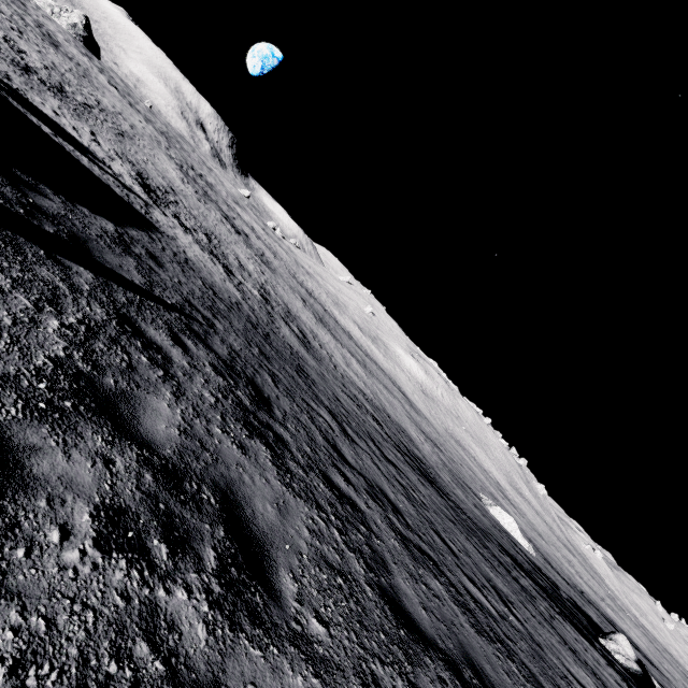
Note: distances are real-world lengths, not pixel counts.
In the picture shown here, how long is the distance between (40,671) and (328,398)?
1262cm

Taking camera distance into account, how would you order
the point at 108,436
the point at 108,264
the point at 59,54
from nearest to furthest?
the point at 108,436 < the point at 108,264 < the point at 59,54

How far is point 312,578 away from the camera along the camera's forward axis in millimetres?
3371

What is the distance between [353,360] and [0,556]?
36.6 m

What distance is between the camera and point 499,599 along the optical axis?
8.76m

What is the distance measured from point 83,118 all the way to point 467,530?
3263 centimetres

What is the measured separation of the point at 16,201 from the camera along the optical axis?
17.9 ft

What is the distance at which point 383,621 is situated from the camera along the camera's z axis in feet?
12.2

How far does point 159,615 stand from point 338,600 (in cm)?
198

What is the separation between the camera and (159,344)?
17.0 feet

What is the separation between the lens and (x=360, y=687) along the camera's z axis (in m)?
2.71

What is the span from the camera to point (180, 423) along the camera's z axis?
3832mm

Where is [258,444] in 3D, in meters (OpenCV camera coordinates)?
(-1.24, 1.46, 5.00)

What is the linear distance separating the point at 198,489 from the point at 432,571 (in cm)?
532

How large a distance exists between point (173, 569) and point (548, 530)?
87.0 meters

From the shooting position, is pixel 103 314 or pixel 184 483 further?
pixel 103 314

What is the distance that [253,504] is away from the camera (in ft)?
11.9

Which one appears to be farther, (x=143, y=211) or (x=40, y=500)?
(x=143, y=211)

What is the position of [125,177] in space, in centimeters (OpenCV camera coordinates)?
(-1224, -929, 1925)

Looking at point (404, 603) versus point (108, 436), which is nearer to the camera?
point (108, 436)

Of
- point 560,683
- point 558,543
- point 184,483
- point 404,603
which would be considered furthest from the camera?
point 558,543

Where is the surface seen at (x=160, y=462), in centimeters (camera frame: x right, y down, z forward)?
(-163, 106, 306)

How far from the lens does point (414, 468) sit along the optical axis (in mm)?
17172
